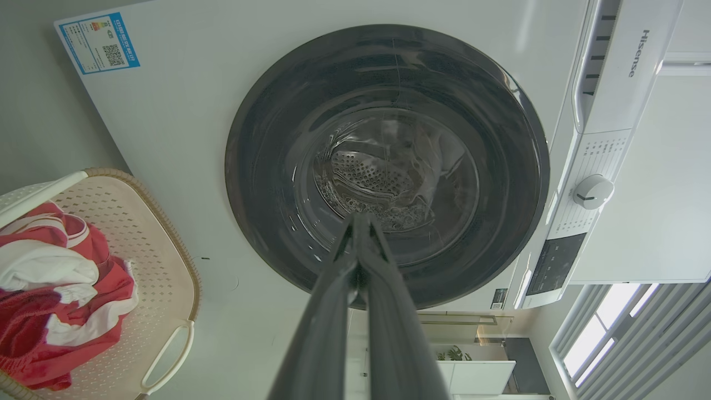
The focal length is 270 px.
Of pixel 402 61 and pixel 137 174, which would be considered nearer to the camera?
pixel 402 61

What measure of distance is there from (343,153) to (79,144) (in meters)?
0.45

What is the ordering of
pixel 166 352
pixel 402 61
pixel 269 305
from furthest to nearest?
pixel 269 305 > pixel 166 352 > pixel 402 61

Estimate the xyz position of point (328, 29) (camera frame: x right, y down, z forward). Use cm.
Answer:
(-3.5, -22.7, 32.7)

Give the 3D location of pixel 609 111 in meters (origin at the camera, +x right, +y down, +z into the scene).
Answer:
(0.336, -0.134, 0.340)

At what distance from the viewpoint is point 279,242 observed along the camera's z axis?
18.83 inches

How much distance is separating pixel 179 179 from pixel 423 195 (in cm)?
42.0

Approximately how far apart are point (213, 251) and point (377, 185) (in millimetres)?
348

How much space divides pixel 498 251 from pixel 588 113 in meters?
0.23

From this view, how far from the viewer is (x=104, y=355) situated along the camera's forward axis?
1.321ft

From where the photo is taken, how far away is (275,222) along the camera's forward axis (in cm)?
46.1

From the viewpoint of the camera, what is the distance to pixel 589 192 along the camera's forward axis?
0.40 m

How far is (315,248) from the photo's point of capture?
0.51 m

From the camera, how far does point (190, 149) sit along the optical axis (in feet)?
1.38

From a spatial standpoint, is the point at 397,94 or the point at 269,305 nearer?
the point at 397,94

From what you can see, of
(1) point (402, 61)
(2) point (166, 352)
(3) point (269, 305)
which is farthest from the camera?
(3) point (269, 305)

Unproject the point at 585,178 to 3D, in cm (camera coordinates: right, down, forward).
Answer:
(34.6, -5.2, 39.5)

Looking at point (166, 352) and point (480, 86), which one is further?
point (166, 352)

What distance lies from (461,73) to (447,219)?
0.753 feet

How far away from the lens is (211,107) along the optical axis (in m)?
0.39

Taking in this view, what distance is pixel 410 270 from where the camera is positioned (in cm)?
52.5

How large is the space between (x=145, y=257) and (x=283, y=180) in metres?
0.26

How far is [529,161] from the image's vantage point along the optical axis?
348 mm
